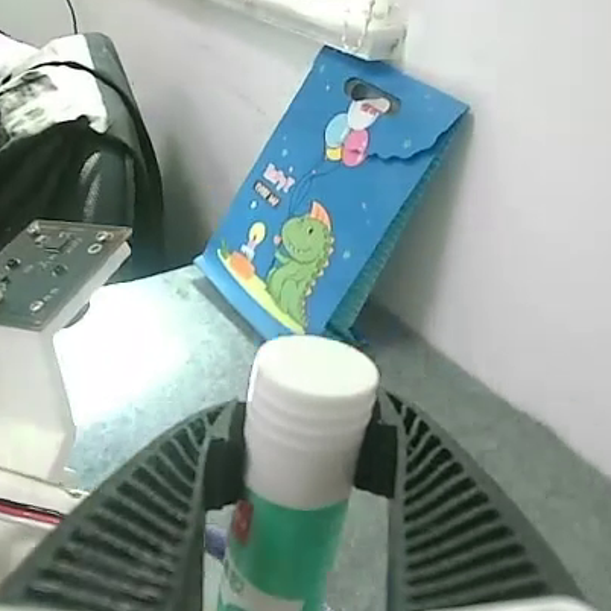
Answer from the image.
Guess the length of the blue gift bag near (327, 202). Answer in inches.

I'd say 10.4 in.

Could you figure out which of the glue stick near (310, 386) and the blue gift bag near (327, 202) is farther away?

It would be the blue gift bag.

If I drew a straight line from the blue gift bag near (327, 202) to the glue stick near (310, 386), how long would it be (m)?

Just about 0.497 m.

